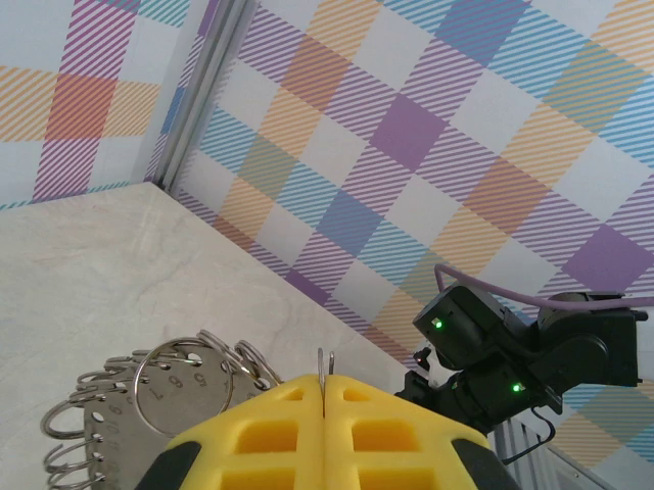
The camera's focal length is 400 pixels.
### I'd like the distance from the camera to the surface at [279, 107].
67.3 cm

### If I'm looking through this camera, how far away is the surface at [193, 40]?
62.3 cm

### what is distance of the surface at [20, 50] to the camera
41.1 cm

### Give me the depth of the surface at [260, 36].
65.0 cm

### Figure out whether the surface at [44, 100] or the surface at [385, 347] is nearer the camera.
The surface at [44, 100]

